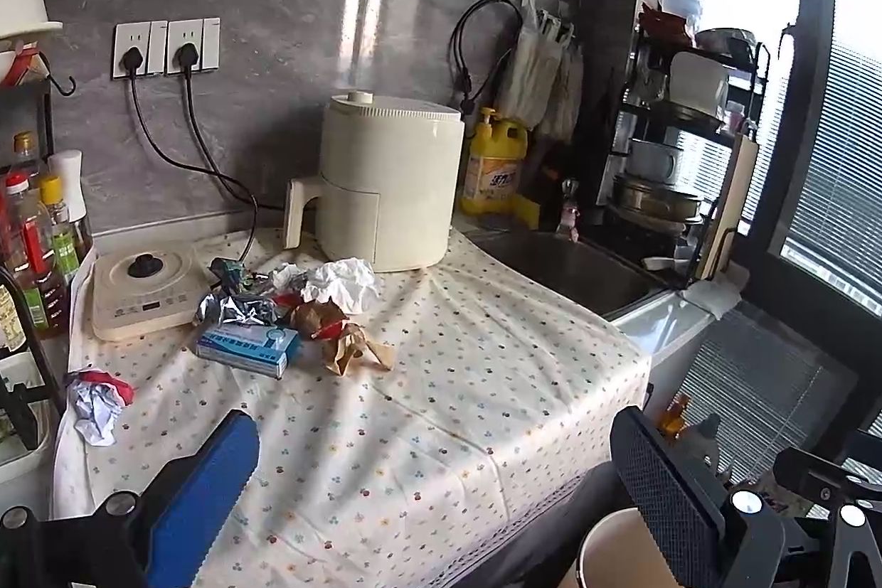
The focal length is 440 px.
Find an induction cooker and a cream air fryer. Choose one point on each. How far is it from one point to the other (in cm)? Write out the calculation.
Induction cooker: pixel (141, 290), depth ≈ 49.8 cm
Cream air fryer: pixel (387, 180), depth ≈ 60.1 cm
Difference across the image ≈ 36.3 cm
Depth difference = 60.1 − 49.8 = 10.3 cm
Distance = √(difference across the image² + depth difference²) = √(36.3² + 10.3²) = 37.7 cm
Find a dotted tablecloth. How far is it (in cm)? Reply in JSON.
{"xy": [433, 404], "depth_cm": 44.8}
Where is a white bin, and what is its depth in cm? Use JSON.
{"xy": [625, 581], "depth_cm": 62.8}
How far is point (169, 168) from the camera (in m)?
0.612
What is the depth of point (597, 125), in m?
0.963
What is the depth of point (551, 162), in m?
1.038
